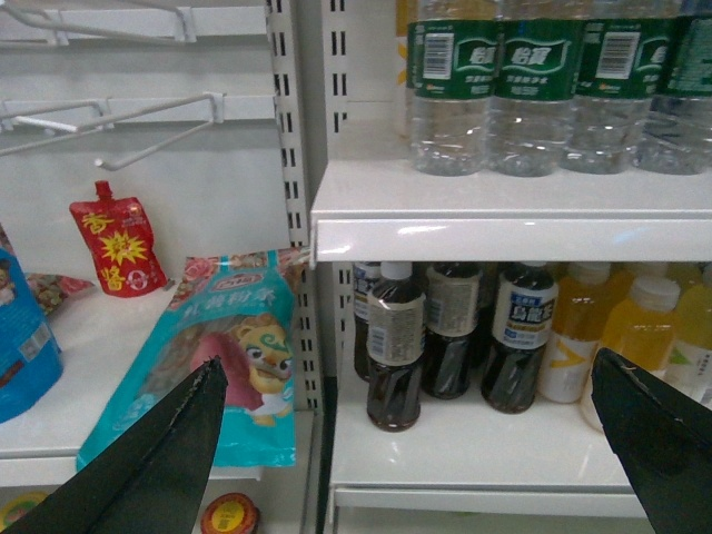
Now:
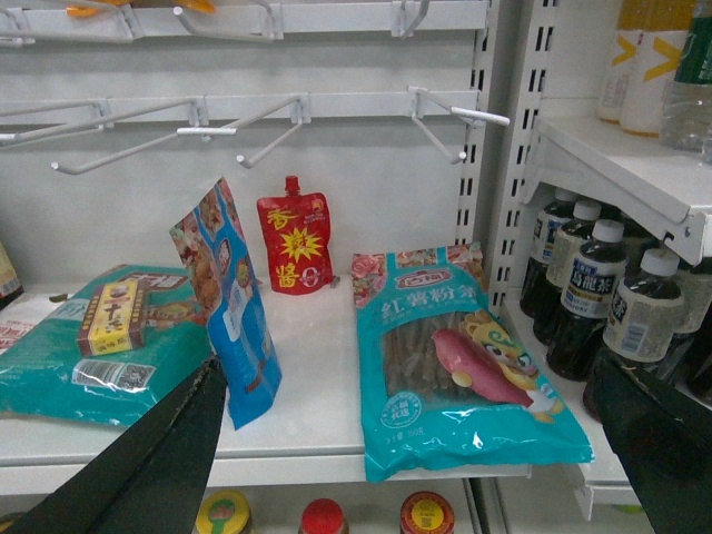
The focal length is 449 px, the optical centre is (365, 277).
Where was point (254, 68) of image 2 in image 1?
[52, 74]
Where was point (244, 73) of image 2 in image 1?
[43, 79]
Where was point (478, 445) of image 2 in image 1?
hidden
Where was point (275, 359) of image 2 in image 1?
[54, 361]
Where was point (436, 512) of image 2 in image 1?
[237, 514]
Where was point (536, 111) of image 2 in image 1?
[345, 115]
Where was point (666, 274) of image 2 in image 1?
[399, 278]
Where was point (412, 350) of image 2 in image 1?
[184, 353]
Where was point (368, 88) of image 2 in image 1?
[172, 94]
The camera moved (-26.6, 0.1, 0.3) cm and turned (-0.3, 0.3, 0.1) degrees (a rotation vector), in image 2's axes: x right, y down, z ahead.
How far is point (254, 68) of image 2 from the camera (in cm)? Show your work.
In image 1: (52, 74)
Lens distortion: small
Corrected for the turn = (52, 74) rotated by (0.3, -0.3, -0.1) degrees = (47, 71)
Disparity in x = 47 - 254 = -207 px
Pixels from centre = 47 - 365 = -318 px
Depth = (focal length · move right - pixels from centre · move ahead) / disparity = (449 · (-26.6) - (-318) · 0.3) / (-207) = (-11943.4 - (-95.4)) / (-207) = -11848 / (-207) = 57.2 cm
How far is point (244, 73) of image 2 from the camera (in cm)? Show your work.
In image 1: (43, 79)
Lens distortion: small
Corrected for the turn = (43, 79) rotated by (0.3, -0.3, -0.1) degrees = (38, 76)
Disparity in x = 38 - 244 = -206 px
Pixels from centre = 38 - 365 = -327 px
Depth = (focal length · move right - pixels from centre · move ahead) / disparity = (449 · (-26.6) - (-327) · 0.3) / (-206) = (-11943.4 - (-98.1)) / (-206) = -11845.3 / (-206) = 57.5 cm
